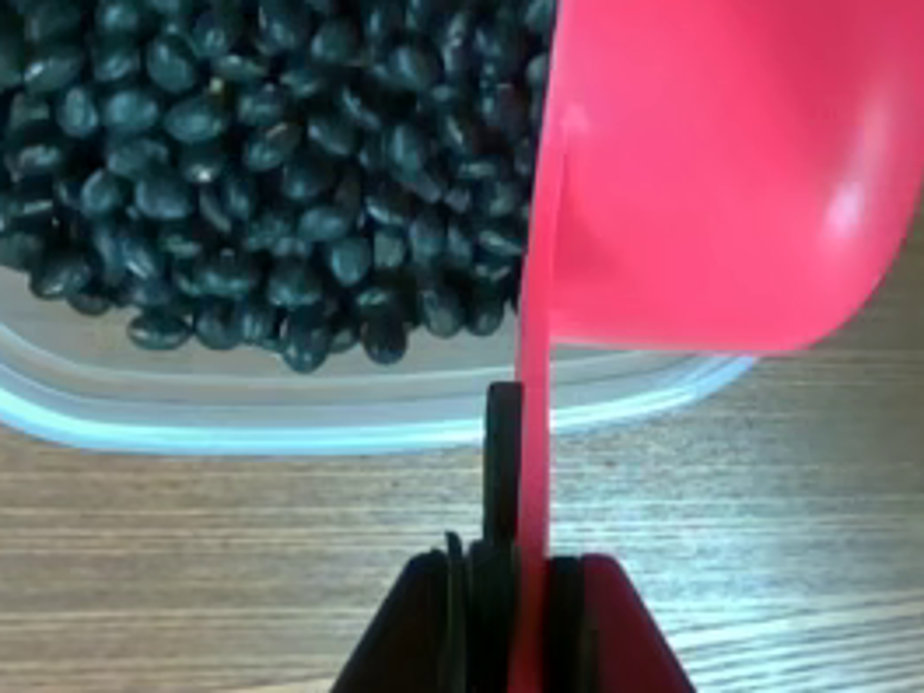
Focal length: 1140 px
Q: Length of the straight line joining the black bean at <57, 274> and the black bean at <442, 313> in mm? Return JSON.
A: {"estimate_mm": 66}
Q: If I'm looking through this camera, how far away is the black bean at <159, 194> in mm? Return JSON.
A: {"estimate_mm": 184}
